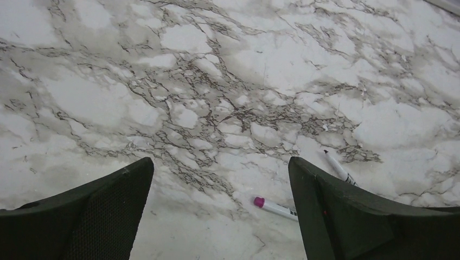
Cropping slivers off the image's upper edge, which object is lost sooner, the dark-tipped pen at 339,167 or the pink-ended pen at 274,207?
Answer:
the dark-tipped pen
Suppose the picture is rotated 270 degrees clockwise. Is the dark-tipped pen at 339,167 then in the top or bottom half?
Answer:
top
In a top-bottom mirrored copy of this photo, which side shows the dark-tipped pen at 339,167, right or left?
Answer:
right
